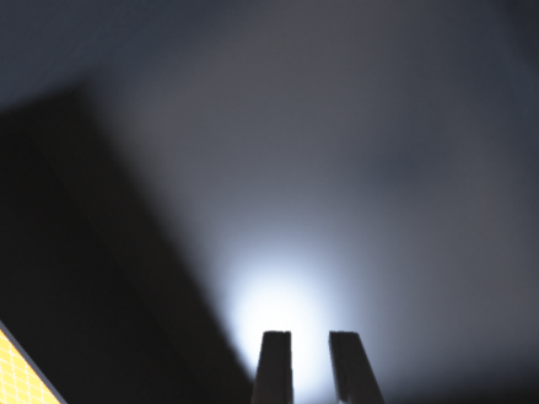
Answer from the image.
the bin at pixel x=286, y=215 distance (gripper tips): 9 centimeters
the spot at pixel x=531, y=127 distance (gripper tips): 12 centimeters
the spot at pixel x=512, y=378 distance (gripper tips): 15 centimeters
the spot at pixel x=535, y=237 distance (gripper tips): 12 centimeters
